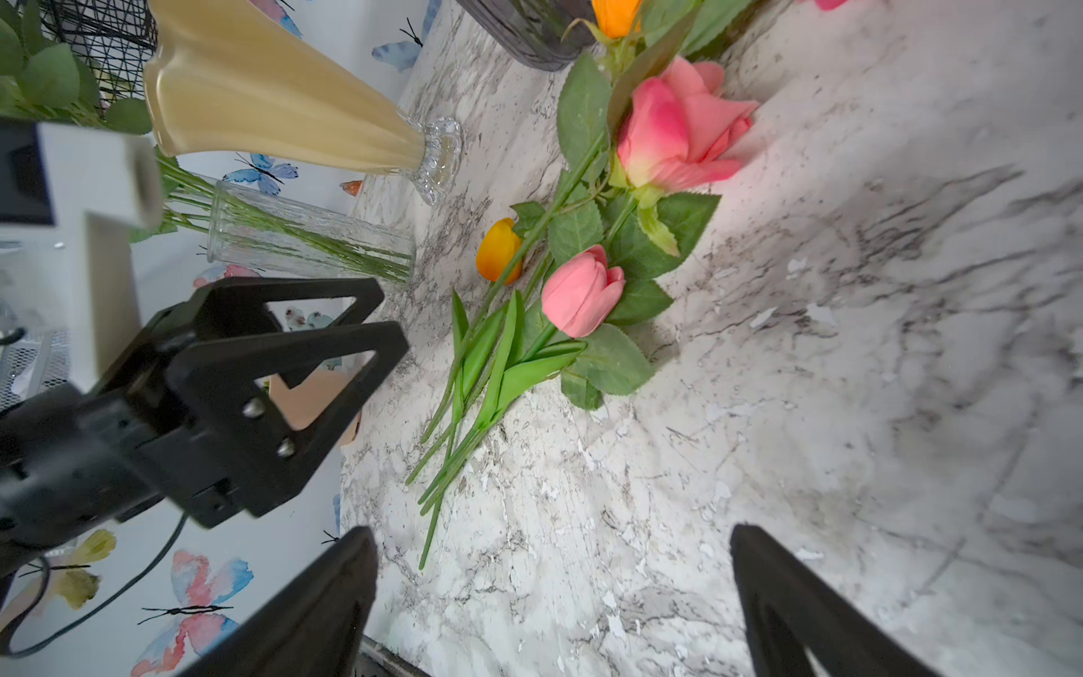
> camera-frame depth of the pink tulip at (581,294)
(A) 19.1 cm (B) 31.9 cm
(A)
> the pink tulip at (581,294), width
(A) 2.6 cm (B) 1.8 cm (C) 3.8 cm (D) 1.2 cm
(C)
